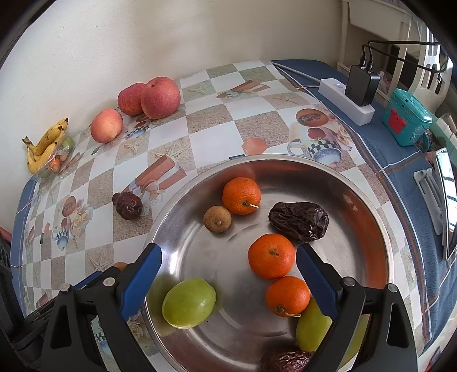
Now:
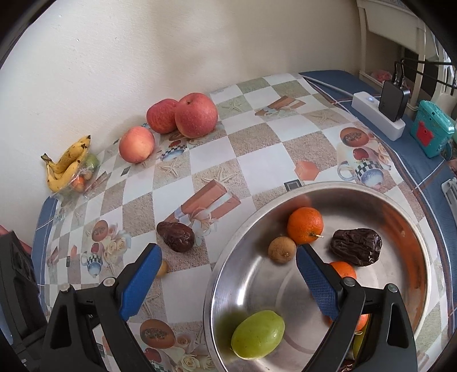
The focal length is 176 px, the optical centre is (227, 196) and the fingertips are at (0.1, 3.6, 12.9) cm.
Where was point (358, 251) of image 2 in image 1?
[298, 225]
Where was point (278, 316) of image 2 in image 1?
[208, 284]
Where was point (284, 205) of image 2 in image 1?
[221, 174]
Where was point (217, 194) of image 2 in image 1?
[167, 167]
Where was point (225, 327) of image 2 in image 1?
[158, 294]
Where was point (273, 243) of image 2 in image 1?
[207, 212]
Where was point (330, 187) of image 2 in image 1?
[270, 159]
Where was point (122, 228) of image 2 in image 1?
[87, 202]
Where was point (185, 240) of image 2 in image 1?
[132, 207]
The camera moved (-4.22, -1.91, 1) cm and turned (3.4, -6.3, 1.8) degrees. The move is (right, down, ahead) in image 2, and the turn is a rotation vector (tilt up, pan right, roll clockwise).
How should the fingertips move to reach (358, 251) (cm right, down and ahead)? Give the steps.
In image 1: (298, 225)
Lens distortion: too large to triangulate
Depth by eye ≈ 11.9 cm
Right of the camera ≈ 11.8 cm
Down from the camera ≈ 4.9 cm
From the fingertips = (right, down, depth) - fingertips = (11.8, 4.9, 11.9) - (0.1, 3.6, 12.9) = (11.7, 1.3, -1.0) cm
Between the fingers? no
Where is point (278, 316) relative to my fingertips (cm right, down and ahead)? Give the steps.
In image 1: (208, 284)
Lens distortion: too large to triangulate
Depth by eye ≈ 11.8 cm
Right of the camera ≈ 4.3 cm
Down from the camera ≈ 10.0 cm
From the fingertips = (right, down, depth) - fingertips = (4.3, 10.0, 11.8) - (0.1, 3.6, 12.9) = (4.2, 6.4, -1.1) cm
Between the fingers? no
